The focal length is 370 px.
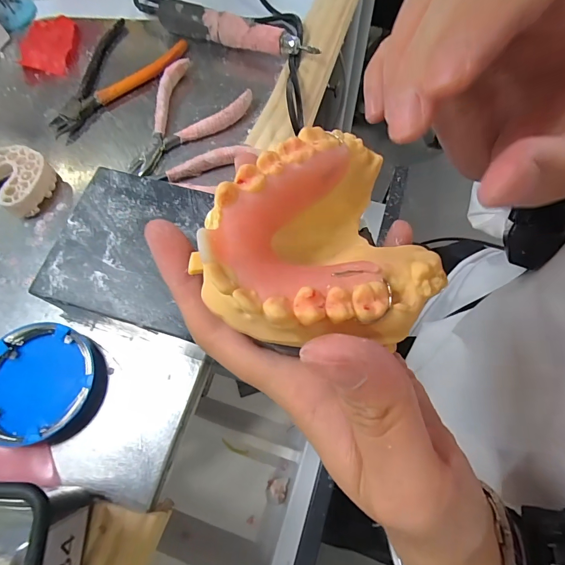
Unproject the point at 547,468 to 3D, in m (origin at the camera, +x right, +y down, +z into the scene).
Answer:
(0.159, 0.111, 0.219)

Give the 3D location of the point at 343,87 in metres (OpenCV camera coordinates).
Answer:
(0.090, -0.287, 0.542)

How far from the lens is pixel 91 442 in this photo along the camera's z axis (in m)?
0.239

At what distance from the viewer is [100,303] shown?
0.184 metres

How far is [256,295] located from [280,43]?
330 millimetres

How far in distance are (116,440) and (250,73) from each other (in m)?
0.345

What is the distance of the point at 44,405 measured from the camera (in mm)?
240

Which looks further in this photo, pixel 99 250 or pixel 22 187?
pixel 22 187

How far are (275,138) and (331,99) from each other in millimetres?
289

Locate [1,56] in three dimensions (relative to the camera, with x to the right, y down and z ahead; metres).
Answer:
(-0.286, -0.231, 0.371)

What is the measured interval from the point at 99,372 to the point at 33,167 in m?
0.179

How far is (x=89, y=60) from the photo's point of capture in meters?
0.360

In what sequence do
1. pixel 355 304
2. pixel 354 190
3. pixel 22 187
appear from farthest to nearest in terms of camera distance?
pixel 22 187 > pixel 354 190 > pixel 355 304

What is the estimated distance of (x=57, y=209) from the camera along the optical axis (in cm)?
30.5

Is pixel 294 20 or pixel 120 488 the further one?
pixel 294 20

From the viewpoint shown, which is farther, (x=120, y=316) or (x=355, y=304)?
(x=120, y=316)

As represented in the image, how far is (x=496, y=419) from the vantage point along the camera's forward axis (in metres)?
0.284

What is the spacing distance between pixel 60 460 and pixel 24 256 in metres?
0.159

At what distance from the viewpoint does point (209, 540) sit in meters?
0.351

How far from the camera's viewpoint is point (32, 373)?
0.824ft

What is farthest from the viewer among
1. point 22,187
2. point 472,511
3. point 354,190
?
point 22,187

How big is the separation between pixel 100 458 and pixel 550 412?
28.4cm

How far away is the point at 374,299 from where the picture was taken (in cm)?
10.0
